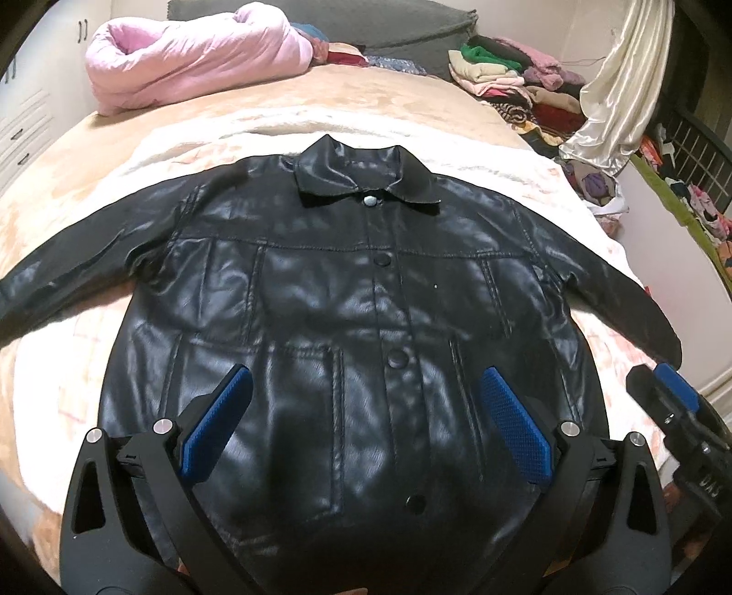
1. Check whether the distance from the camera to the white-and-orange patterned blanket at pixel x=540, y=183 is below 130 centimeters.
yep
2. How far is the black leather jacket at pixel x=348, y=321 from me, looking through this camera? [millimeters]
228 millimeters
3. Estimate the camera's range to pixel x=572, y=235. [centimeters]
42.2 centimeters
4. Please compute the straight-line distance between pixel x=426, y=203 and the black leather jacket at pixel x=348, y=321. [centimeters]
20.2 centimeters
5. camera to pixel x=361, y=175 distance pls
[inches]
13.8 inches
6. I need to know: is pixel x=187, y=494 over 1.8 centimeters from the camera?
yep
